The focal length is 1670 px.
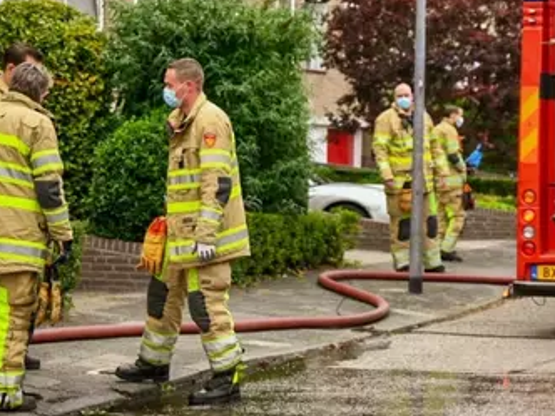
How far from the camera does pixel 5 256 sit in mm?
8884

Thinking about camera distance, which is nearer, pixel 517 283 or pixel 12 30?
pixel 517 283

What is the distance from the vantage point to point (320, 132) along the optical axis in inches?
1376

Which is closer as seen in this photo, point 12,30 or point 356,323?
point 356,323

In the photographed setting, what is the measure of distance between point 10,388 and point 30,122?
1.42 m

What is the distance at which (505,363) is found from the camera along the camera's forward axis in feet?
37.1

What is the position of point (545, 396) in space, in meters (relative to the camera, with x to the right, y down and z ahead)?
(1.55, 1.09, 9.66)

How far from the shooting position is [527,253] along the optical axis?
505 inches

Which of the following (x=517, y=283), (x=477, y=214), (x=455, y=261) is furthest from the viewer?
(x=477, y=214)

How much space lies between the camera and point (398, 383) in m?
10.3

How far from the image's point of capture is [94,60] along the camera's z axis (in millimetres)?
16626

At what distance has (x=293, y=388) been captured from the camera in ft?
33.3

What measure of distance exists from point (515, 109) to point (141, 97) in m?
13.2

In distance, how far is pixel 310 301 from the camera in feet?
49.1

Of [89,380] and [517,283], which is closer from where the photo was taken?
[89,380]

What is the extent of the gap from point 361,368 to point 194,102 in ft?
8.14

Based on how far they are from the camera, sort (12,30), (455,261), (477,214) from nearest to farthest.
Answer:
1. (12,30)
2. (455,261)
3. (477,214)

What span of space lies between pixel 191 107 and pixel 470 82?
19.4m

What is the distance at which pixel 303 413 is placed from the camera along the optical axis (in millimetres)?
9066

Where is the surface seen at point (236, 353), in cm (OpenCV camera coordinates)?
(-23, 83, 955)

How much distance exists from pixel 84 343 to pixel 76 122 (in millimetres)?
5027

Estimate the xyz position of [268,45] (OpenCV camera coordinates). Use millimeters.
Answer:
(-96, -1674, 17150)

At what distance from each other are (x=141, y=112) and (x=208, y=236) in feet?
24.9
